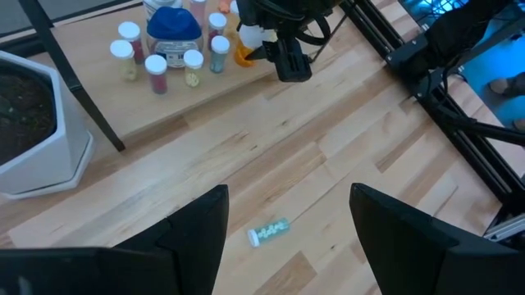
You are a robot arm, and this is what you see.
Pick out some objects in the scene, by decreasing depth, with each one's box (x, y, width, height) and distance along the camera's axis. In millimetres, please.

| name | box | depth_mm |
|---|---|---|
| teal glitter vial | [248, 218, 42, 29] | 396 |
| small vial with white cap | [208, 12, 19, 38] | 395 |
| small vial with white cap | [210, 36, 20, 38] | 384 |
| small vial with white cap | [184, 49, 19, 39] | 363 |
| small vial with white cap | [118, 21, 26, 43] | 348 |
| small vial with white cap | [145, 55, 22, 39] | 346 |
| blue-lidded plastic jar | [147, 7, 56, 61] | 344 |
| small vial with white cap | [110, 40, 27, 41] | 338 |
| white plant pot | [0, 51, 94, 148] | 301 |

